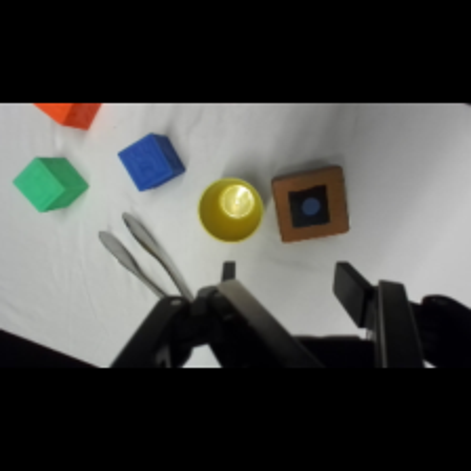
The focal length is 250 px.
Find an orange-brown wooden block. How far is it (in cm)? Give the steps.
Location: (310, 205)
Endpoints: (278, 210), (345, 198)
Size in pixels = √((345 − 278)² + (210 − 198)²) = 68 px
True size ≈ 8.4 cm
Depth = focal length × true size / size in pixels = 250 × 8.4 / 68 = 30.9 cm
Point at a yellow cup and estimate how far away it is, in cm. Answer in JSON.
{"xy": [232, 209], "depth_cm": 37.7}
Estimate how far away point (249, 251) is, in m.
0.39
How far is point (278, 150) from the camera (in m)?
0.35
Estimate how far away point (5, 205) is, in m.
0.42
